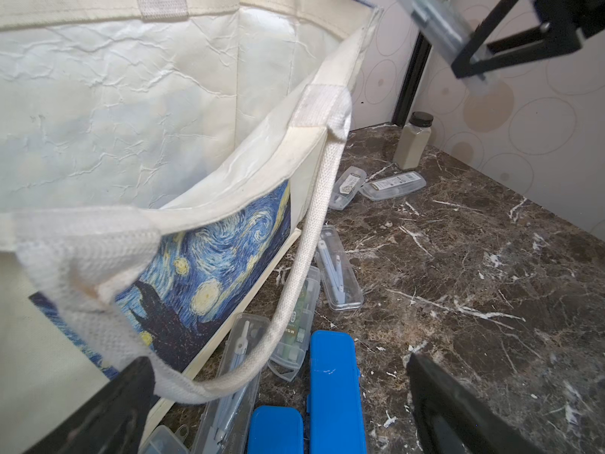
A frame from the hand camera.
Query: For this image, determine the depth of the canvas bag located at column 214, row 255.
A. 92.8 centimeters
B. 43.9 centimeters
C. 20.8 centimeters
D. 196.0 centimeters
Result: C. 20.8 centimeters
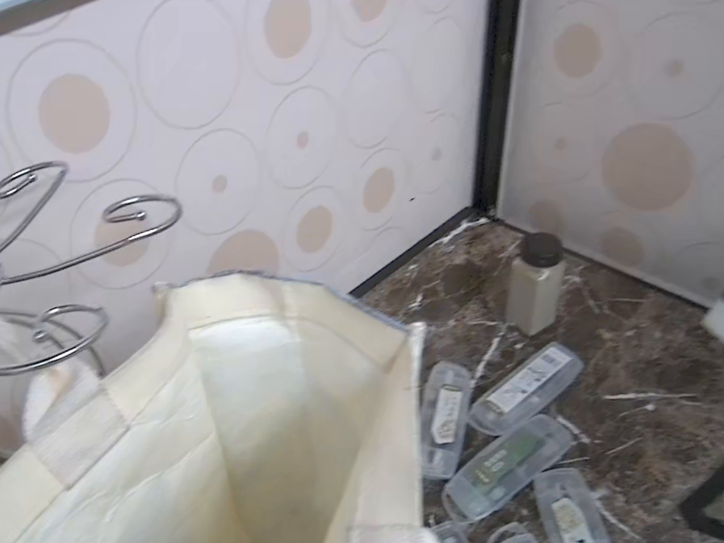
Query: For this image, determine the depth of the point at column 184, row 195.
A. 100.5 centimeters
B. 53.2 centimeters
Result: B. 53.2 centimeters
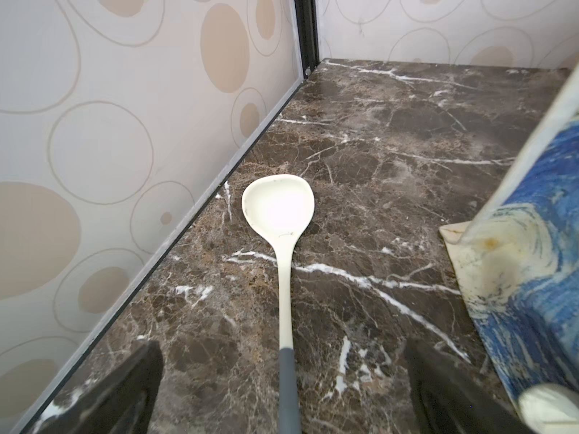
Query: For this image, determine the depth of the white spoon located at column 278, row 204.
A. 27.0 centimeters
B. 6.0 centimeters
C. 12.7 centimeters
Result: A. 27.0 centimeters
